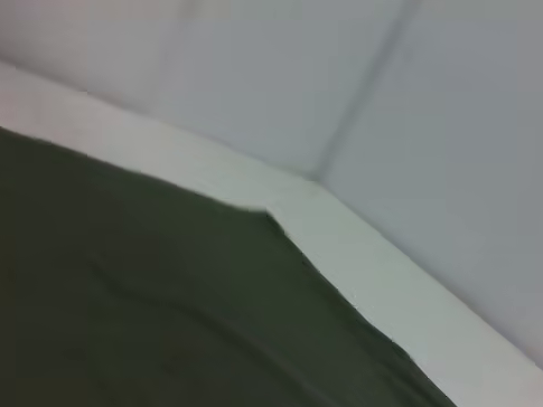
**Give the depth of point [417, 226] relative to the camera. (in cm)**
I'd say 107.2 centimetres.

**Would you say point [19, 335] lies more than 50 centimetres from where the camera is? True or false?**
False

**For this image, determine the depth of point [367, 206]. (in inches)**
Looks like 45.2 inches.

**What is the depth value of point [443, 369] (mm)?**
I'd say 659 millimetres.

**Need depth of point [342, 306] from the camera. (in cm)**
Maybe 66.0 centimetres.

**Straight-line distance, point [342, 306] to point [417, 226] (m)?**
Looks like 0.447 metres.

